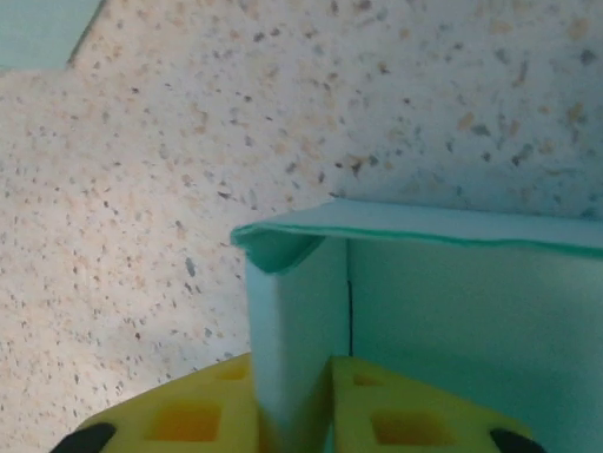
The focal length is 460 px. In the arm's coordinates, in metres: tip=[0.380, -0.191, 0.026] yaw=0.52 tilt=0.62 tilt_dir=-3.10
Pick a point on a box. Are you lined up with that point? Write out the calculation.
Box: at (297, 303)
Spot straight below the gripper: (343, 343)
Error right in the picture ≈ 0.009 m, after correcting for the viewing angle (in raw pixels, the point is left of the landing spot)
Error up in the picture ≈ 0.024 m
Picture right, in the arm's axes = (cos(yaw), sin(yaw)) = (cos(0.52), sin(0.52)) = (0.868, 0.497)
Picture up, in the arm's axes = (-sin(yaw), cos(yaw)) = (-0.497, 0.868)
Move = error right × picture right + error up × picture up = 0.009 × (0.868, 0.497) + 0.024 × (-0.497, 0.868) = (-0.004, 0.025) m
Target = tip + move = (0.380, -0.191) + (-0.004, 0.025) = (0.376, -0.166) m
Length of the move = √((-0.004)² + 0.025²) = 0.025 m
Lined up (within 0.02 m)? 0.025 ≥ 0.02, so no
